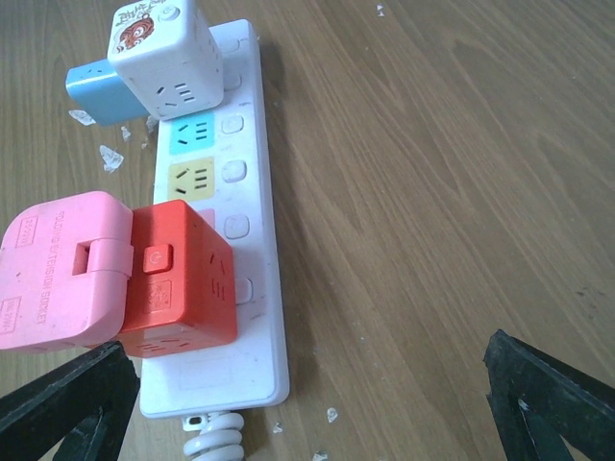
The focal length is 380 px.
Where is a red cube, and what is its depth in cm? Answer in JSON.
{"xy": [183, 279], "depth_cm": 15.8}
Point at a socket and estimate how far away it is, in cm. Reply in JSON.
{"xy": [255, 173], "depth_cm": 24.9}
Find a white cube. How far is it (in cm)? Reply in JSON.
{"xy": [159, 48], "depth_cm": 22.7}
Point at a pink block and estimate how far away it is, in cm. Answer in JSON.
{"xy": [58, 269], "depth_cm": 15.2}
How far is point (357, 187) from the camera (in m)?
0.267
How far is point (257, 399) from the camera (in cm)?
19.0
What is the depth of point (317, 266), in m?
0.248
